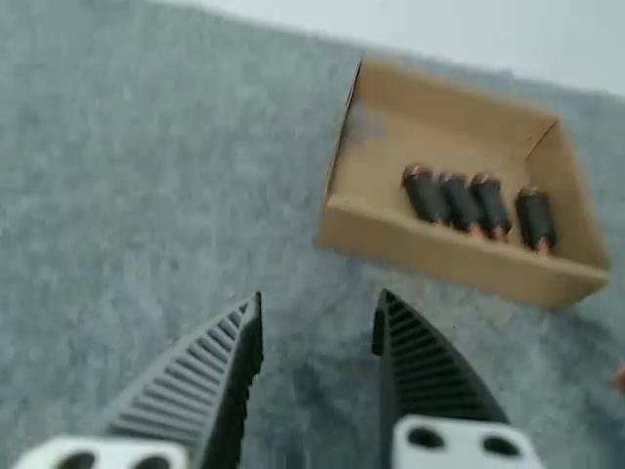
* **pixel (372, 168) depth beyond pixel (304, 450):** 122 millimeters
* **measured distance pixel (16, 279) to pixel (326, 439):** 157 millimeters
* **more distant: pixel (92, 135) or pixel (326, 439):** Pixel (92, 135)
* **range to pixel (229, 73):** 321 millimeters
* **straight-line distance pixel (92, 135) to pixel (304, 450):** 208 millimeters
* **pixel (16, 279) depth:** 202 millimeters
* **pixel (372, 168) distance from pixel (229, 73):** 125 millimeters
